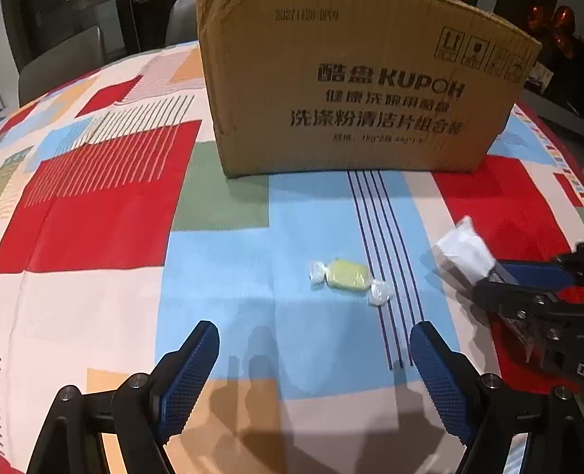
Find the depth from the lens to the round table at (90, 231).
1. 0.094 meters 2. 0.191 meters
2.
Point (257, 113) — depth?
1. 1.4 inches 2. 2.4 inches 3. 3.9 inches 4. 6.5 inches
4.
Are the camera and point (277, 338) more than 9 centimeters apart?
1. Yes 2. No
1.
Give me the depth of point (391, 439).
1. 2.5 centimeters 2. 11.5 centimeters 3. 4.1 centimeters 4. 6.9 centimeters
2.
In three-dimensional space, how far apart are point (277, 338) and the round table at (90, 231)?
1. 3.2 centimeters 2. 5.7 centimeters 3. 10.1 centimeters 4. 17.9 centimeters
4.
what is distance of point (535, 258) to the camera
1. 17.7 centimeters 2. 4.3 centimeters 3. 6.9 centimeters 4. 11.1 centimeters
1.
